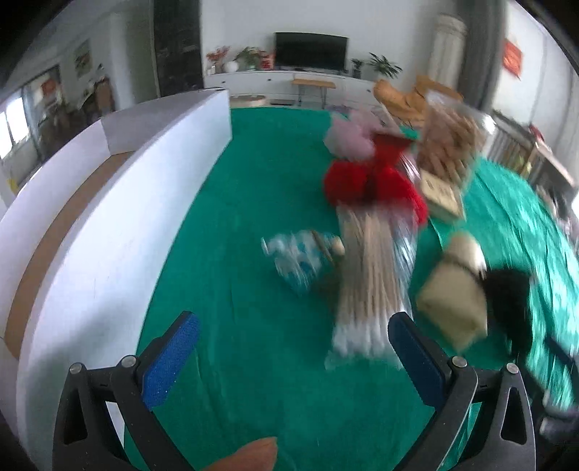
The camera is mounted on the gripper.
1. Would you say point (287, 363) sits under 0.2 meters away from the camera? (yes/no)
Yes.
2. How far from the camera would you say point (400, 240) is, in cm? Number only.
16.4
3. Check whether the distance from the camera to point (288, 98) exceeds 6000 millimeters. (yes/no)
No.
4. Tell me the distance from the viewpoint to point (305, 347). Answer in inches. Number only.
5.6
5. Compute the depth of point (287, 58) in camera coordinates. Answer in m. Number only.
1.963
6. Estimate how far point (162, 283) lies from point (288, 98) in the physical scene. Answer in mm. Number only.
2803
